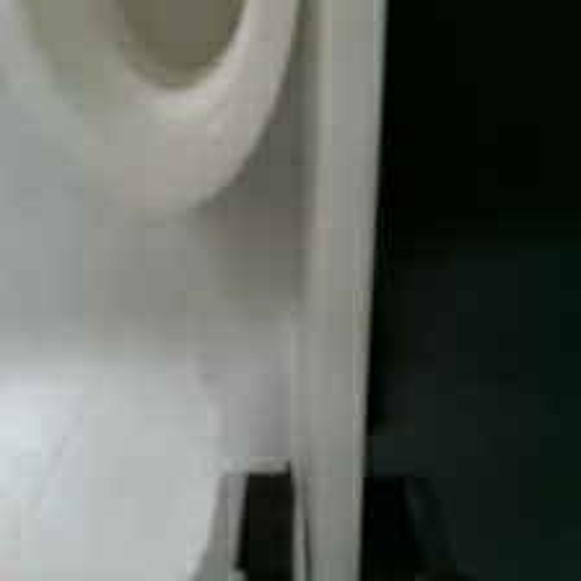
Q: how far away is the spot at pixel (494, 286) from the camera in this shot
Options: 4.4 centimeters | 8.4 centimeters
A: 8.4 centimeters
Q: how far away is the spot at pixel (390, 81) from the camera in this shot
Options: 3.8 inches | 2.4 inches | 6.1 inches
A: 2.4 inches
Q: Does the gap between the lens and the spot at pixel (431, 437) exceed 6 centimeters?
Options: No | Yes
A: Yes
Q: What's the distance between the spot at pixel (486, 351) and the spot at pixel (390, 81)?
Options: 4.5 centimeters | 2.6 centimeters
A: 4.5 centimeters
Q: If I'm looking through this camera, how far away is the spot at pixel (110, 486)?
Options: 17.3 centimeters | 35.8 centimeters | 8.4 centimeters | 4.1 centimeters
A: 8.4 centimeters
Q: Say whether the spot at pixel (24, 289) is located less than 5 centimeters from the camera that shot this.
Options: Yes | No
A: No
